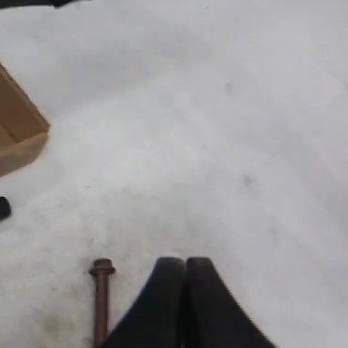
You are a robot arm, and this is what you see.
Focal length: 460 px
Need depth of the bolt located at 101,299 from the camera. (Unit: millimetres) 346 millimetres
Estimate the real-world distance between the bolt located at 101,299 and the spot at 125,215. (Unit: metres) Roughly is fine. 0.08 metres
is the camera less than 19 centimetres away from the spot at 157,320 yep
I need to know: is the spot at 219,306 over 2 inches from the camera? yep
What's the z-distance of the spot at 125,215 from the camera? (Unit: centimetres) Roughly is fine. 40 centimetres
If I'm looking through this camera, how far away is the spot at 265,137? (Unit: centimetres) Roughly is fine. 57 centimetres
